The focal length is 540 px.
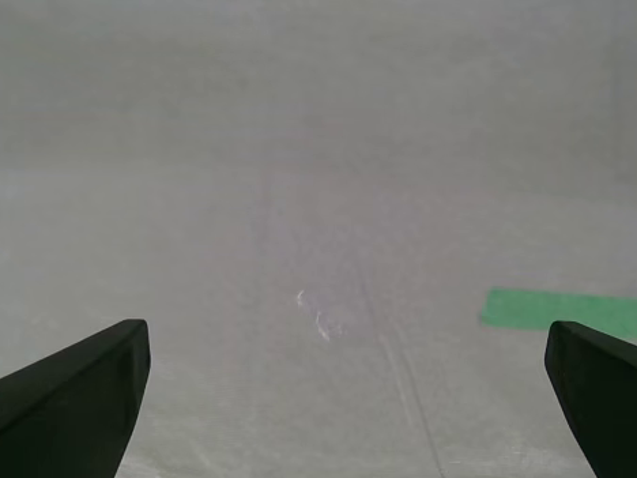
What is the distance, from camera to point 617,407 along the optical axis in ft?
0.28

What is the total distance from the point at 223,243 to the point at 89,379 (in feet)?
0.61

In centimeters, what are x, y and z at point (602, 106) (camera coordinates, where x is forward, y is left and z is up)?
(27.2, -14.2, 6.6)

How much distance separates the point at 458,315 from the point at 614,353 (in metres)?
0.17

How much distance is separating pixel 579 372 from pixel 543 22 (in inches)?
9.31

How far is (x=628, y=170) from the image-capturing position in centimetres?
26.8

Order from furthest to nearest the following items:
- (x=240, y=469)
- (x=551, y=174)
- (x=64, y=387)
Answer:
1. (x=551, y=174)
2. (x=240, y=469)
3. (x=64, y=387)

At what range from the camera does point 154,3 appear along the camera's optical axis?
27.9 centimetres

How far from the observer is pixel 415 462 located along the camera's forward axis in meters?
0.25

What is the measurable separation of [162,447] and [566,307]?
0.676 ft

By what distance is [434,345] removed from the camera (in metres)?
0.26

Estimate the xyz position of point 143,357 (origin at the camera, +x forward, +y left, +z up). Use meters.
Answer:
(0.102, 0.034, -0.023)

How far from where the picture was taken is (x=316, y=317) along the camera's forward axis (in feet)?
0.85

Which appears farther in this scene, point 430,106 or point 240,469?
point 430,106

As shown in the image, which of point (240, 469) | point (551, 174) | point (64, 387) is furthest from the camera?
point (551, 174)

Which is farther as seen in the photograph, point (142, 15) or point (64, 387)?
point (142, 15)

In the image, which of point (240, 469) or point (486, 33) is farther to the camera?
point (486, 33)

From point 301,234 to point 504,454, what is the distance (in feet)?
0.47

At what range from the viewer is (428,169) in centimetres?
26.8

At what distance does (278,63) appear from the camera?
27.5 centimetres

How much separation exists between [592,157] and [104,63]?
0.25 meters

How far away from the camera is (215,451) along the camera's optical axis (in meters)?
0.25

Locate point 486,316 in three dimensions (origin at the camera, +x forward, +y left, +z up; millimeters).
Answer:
(258, -81, -38)
